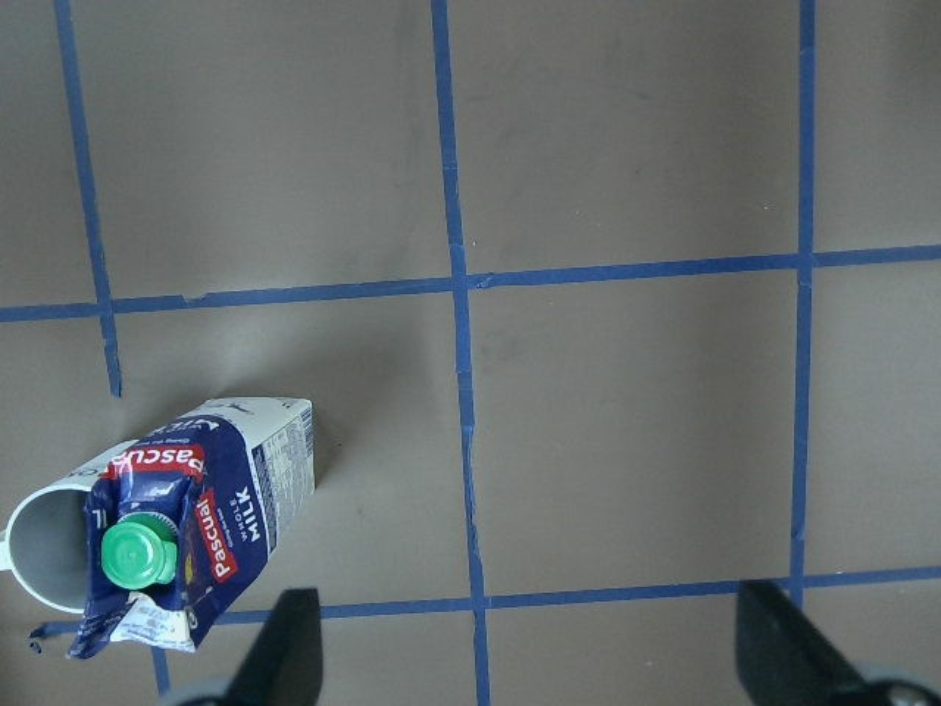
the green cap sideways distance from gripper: 0.157 meters to the left.
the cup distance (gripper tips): 0.386 meters.
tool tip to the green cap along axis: 0.131 meters.
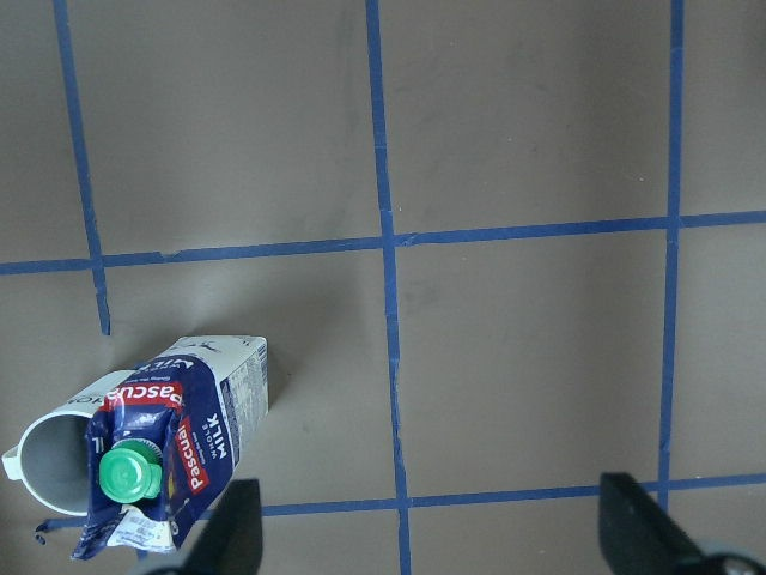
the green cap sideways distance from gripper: 0.147 meters to the left.
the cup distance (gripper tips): 0.378 meters.
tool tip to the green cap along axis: 0.126 meters.
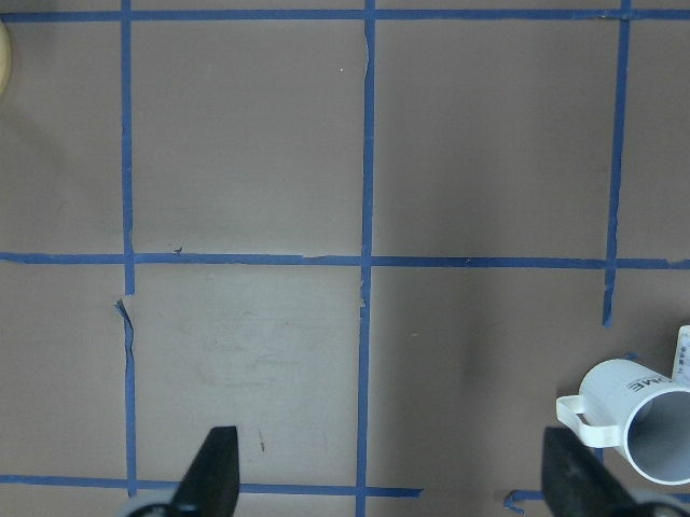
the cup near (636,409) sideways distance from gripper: 0.217 meters to the right.
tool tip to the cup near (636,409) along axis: 0.233 meters.
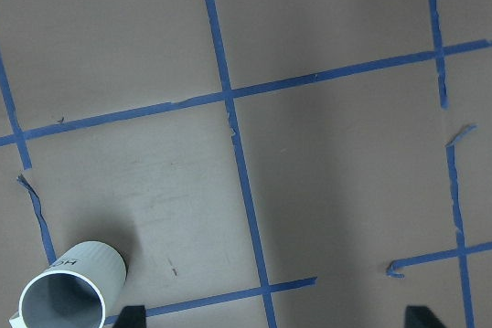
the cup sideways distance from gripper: 0.208 meters to the left.
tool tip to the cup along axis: 0.295 meters.
